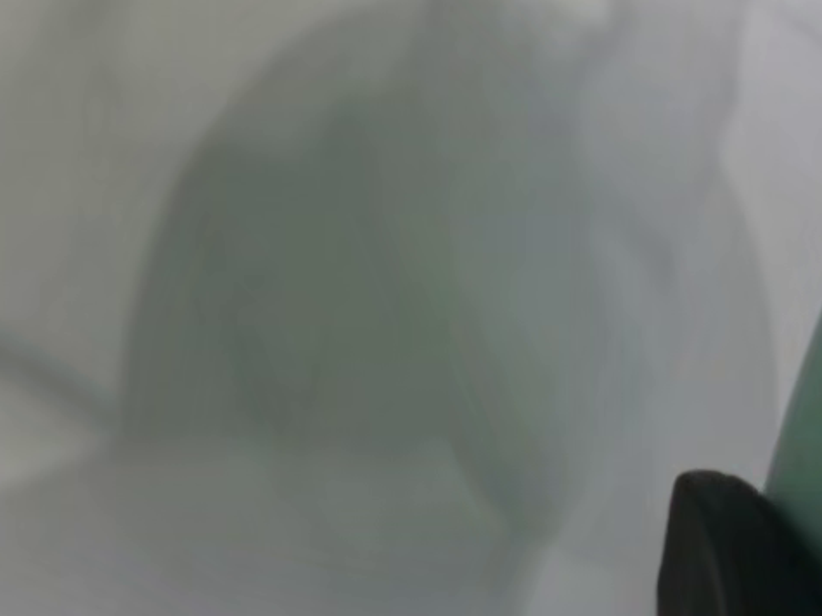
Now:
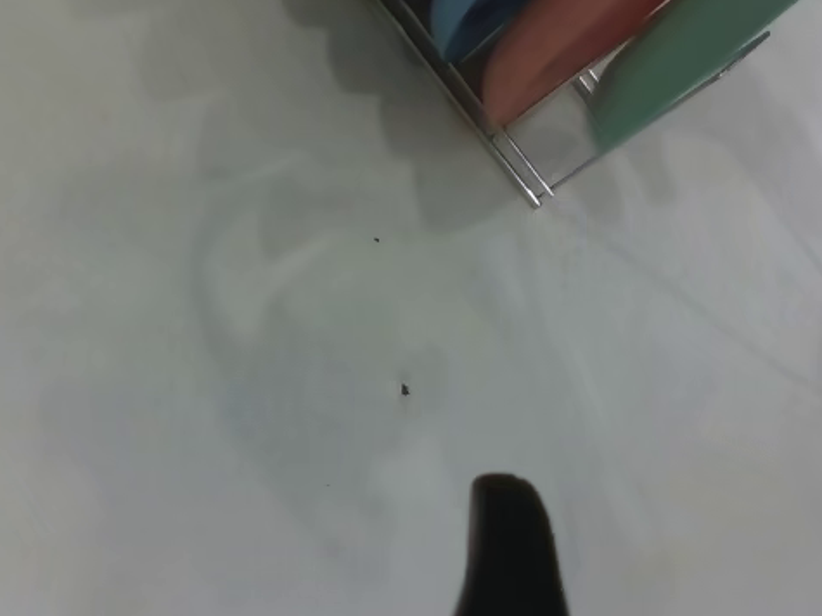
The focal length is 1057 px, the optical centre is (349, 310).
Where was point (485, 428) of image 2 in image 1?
[629, 24]
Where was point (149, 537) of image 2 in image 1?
[124, 182]
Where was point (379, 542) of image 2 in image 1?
[478, 196]
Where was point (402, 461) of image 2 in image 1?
[513, 70]
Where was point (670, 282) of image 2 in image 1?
out of view
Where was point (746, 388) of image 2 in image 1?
out of view
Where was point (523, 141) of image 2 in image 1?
out of view
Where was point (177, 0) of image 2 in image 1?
out of view
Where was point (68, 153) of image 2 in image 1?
out of view
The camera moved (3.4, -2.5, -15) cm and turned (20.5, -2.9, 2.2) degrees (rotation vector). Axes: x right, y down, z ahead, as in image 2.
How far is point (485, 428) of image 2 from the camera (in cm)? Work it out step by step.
Match in image 1: (629, 24)
Lens distortion: small
Without the rotation = (629, 24) rotated by (-20.5, 2.9, -2.2) degrees = (674, 397)
Disparity in x = 674 − 485 = 189 px
Pixels from centre = 674 − 349 = 325 px
Depth = (focal length × move right − pixels from centre × move ahead) / disparity = (1057 × 3.4 − 325 × (-15)) / 189 = (3593.8 − (-4875)) / 189 = 8468.8 / 189 = 44.8 cm
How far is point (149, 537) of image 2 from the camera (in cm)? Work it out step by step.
Match in image 1: (124, 182)
Lens distortion: small
Without the rotation = (124, 182) rotated by (-20.5, 2.9, -2.2) degrees = (178, 573)
Disparity in y = 573 − 537 = 36 px
Pixels from centre = 573 − 310 = 263 px
Depth = (focal length × move down − pixels from centre × move ahead) / disparity = (1057 × (-2.5) − 263 × (-15)) / 36 = (-2642.5 − (-3945)) / 36 = 1302.5 / 36 = 36.2 cm
